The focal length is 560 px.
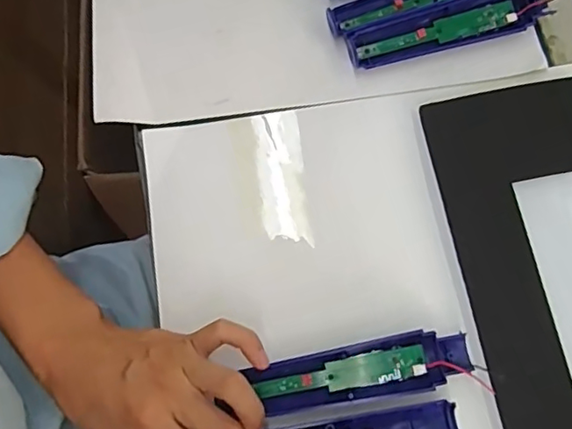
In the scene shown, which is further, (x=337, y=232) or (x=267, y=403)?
(x=337, y=232)

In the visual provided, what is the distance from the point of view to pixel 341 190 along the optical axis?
0.441 meters

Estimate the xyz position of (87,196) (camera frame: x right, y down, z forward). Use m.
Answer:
(-0.330, -0.033, 0.958)

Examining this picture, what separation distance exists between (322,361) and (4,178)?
0.860ft

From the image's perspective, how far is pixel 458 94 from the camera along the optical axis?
44.5 cm

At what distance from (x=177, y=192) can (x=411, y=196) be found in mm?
184

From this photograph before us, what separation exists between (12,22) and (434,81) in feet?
2.241

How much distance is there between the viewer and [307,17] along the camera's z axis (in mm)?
457

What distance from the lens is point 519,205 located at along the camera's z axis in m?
0.423

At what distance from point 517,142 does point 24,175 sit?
37.9cm

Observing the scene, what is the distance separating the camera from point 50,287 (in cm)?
39.7

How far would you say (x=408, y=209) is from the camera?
437mm

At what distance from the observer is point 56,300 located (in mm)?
396

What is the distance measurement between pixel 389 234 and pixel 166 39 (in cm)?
24.2

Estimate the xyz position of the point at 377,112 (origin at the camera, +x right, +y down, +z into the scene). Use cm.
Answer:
(7.5, -8.3, 44.4)

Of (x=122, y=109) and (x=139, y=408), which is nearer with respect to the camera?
(x=139, y=408)

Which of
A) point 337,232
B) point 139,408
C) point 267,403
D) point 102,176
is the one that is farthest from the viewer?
point 102,176

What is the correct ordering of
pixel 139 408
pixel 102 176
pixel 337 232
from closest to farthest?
1. pixel 139 408
2. pixel 337 232
3. pixel 102 176

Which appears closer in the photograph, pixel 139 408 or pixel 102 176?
pixel 139 408

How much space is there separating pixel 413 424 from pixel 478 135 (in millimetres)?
219

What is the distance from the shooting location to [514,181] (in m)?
0.425

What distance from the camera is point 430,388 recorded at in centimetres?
38.2

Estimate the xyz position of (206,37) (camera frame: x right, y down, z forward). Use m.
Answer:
(-0.065, -0.147, 0.457)
